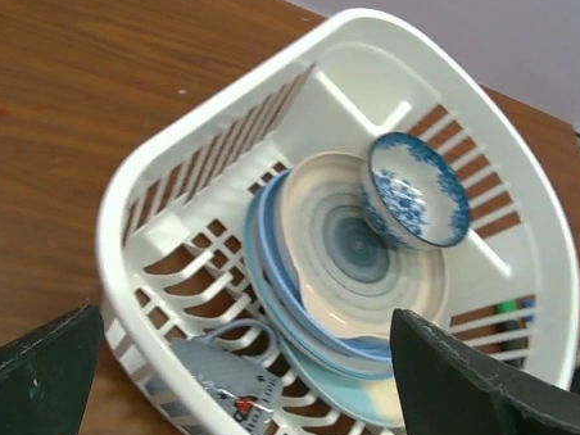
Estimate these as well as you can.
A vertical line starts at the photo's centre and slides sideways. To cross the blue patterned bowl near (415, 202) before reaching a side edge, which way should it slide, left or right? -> Right
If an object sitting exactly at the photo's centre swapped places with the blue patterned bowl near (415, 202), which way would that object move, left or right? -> Right
